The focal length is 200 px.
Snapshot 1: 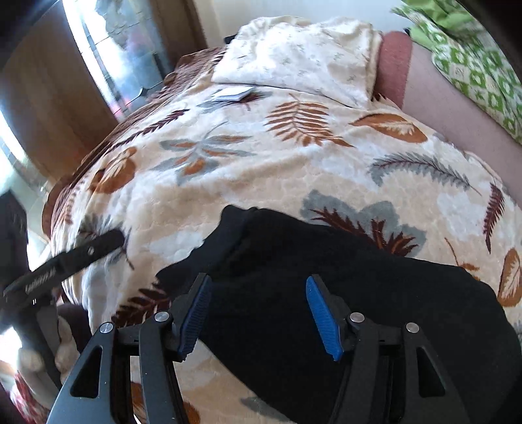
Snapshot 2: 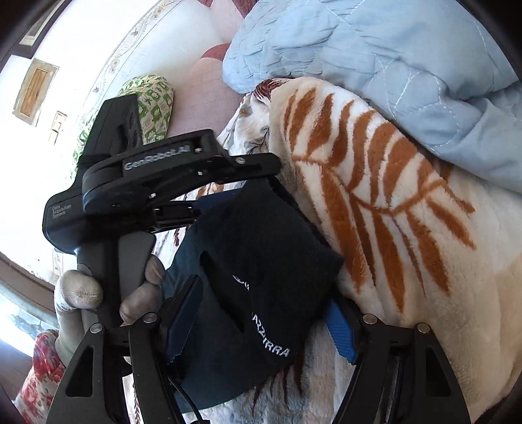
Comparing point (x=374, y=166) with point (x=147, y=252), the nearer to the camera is point (x=374, y=166).
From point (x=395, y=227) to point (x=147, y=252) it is 14.1 cm.
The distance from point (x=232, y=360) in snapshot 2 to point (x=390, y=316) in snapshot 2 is 11.1 cm.
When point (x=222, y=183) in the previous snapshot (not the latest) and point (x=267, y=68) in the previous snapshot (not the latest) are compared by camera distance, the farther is point (x=267, y=68) in the previous snapshot (not the latest).
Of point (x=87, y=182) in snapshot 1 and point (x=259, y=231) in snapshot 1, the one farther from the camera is point (x=87, y=182) in snapshot 1.
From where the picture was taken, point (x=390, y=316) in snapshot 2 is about 7.0 cm away.
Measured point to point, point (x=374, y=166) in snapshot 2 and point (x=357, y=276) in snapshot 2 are 5.4 cm apart.
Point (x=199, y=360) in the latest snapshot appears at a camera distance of 14.6 cm.
